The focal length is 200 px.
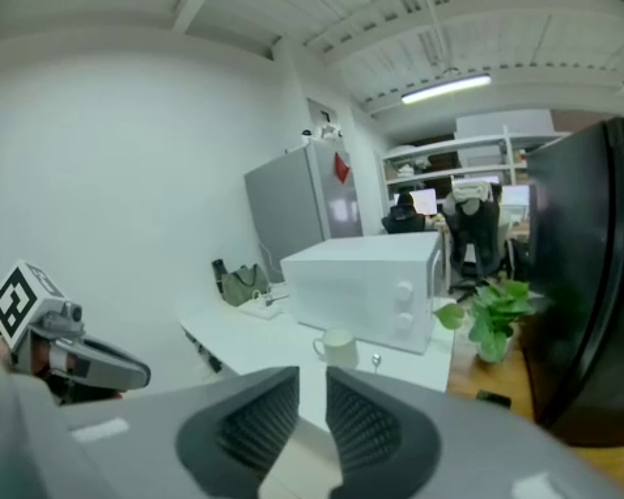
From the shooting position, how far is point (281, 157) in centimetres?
105.9

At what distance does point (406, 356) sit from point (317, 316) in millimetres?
299

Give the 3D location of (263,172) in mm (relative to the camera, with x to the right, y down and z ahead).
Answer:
(-289, -470, 1160)

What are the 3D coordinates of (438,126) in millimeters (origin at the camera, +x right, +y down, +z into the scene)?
(2428, -2452, 3224)

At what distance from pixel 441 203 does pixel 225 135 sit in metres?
2.912

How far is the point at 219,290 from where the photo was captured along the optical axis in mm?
1117

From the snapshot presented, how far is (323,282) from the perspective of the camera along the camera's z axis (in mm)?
561

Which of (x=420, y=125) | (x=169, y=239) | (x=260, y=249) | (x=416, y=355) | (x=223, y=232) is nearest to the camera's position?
(x=416, y=355)

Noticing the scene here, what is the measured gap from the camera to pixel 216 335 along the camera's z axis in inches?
28.42

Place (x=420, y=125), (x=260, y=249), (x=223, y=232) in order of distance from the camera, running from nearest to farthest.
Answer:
(x=223, y=232)
(x=260, y=249)
(x=420, y=125)

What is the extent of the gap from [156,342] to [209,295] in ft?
1.334

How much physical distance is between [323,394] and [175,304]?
3.167ft

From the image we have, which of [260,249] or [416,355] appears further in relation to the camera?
[260,249]

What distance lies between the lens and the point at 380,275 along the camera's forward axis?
0.441m

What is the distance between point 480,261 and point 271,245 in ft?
5.692

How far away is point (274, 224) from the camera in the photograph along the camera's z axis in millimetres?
1222

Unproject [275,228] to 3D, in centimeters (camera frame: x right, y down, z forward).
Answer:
(-22.7, -13.2, 122.3)

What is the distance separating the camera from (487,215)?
1.235 metres

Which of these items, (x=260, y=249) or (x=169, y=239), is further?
(x=260, y=249)

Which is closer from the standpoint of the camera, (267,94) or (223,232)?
(223,232)

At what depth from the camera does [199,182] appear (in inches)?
42.41

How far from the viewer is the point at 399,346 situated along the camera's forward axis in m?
0.450

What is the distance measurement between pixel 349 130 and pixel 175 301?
2.372 meters
